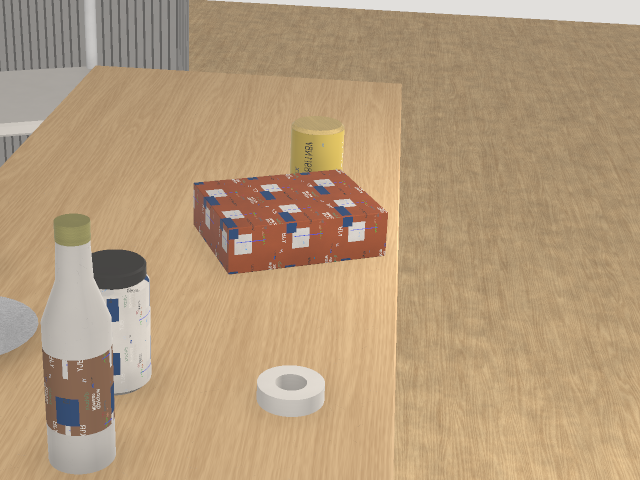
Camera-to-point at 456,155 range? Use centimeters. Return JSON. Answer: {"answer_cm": 386.1}
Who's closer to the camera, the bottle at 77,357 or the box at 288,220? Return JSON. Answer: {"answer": "bottle"}
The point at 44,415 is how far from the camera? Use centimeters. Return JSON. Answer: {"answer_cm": 113.0}
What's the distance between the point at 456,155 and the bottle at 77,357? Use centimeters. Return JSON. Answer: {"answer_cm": 296.1}
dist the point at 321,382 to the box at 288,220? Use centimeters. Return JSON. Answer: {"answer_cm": 31.9}
